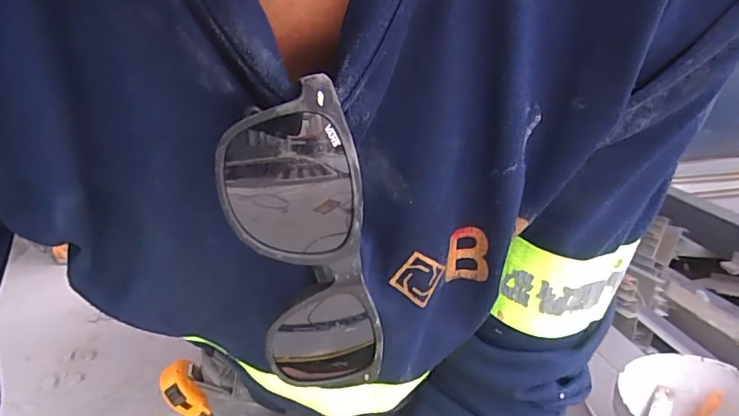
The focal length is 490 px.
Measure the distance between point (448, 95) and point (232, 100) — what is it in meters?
0.08

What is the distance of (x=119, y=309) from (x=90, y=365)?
52.9 centimetres

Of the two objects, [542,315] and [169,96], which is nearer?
[169,96]

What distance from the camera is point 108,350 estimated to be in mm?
708

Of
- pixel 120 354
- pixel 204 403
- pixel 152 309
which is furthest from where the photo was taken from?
pixel 120 354

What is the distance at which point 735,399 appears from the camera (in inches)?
45.35

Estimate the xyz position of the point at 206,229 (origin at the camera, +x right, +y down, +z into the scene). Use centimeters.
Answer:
(-6.7, 0.9, 20.2)

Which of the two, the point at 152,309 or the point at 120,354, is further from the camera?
the point at 120,354

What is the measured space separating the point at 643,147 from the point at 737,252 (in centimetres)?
245.6

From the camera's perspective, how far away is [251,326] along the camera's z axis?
0.777 feet

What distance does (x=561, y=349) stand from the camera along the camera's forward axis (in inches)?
10.47

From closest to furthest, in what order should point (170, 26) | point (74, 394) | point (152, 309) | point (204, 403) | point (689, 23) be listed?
1. point (170, 26)
2. point (689, 23)
3. point (152, 309)
4. point (204, 403)
5. point (74, 394)

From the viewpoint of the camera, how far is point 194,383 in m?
0.53

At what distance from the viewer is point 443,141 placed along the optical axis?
0.633 ft

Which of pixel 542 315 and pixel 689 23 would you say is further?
pixel 542 315

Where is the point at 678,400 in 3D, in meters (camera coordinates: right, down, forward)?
(0.738, 0.459, 1.176)

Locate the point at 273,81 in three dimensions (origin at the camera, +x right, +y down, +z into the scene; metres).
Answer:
(-0.032, -0.042, 0.165)

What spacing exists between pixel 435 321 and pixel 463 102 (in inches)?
4.25

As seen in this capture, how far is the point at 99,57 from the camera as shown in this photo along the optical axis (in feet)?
0.56

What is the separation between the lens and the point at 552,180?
21.1 centimetres

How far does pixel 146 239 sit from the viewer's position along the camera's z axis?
208 millimetres

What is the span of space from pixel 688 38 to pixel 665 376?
1292 mm

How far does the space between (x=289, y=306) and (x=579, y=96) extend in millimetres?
140
